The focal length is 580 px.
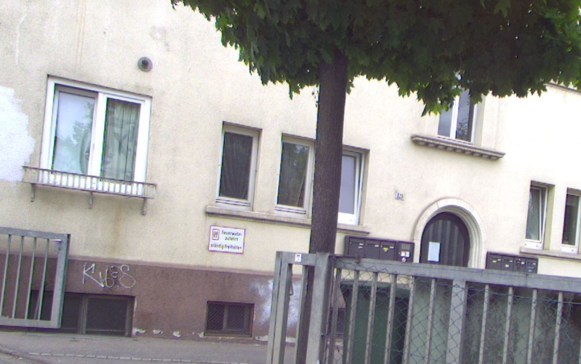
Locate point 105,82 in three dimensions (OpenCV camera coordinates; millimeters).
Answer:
(-2300, -1175, 7844)

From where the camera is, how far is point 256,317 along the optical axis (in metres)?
8.07

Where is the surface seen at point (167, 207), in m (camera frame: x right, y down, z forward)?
(-1.60, 0.35, 7.92)

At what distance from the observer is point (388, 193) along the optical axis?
8.98 meters

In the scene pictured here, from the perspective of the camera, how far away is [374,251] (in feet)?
28.4

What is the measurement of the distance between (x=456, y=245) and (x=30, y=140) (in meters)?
7.31

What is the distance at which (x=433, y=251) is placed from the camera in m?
9.36

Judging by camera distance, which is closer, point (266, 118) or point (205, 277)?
point (205, 277)

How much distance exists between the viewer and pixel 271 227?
8357 millimetres

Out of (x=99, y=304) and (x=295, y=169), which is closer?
(x=99, y=304)

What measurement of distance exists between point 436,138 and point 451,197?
97cm

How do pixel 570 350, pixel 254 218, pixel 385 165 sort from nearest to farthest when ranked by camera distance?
pixel 570 350, pixel 254 218, pixel 385 165

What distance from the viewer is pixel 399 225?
8.99 metres

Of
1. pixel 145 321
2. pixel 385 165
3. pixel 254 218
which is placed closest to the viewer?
pixel 145 321

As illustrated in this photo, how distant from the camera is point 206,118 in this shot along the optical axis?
8.21 m

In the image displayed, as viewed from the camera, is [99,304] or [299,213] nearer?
[99,304]

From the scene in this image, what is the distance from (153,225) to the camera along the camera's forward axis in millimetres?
7858

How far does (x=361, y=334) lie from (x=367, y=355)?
4612mm

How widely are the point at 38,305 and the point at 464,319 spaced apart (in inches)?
230

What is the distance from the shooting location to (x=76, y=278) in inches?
292

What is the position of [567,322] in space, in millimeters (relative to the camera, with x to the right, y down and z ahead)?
(1535, 737, 2997)

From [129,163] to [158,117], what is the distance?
27.4 inches

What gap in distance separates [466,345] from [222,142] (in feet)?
18.5
